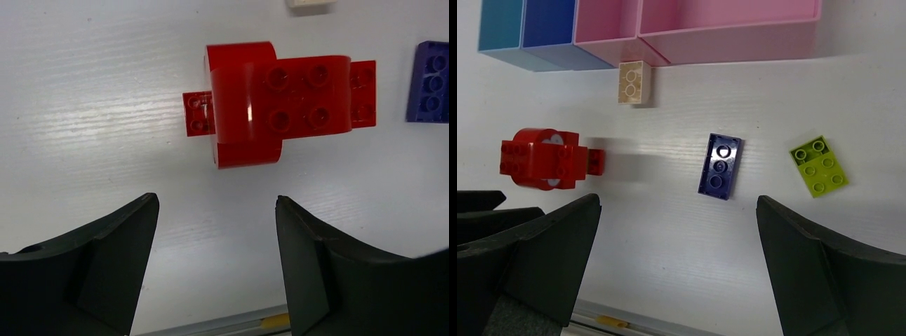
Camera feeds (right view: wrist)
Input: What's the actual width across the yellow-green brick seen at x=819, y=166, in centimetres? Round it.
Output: About 3 cm, judging by the image.
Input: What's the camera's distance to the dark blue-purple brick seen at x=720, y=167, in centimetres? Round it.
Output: It's roughly 28 cm from the lens.
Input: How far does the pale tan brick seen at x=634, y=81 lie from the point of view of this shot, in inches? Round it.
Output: Roughly 12 in from the viewpoint.
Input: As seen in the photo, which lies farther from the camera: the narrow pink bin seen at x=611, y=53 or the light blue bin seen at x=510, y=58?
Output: The light blue bin, it's more distant.
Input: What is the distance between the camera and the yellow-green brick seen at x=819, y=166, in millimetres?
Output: That's 239 mm.
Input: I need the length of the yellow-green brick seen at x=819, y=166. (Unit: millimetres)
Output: Around 47 mm long.
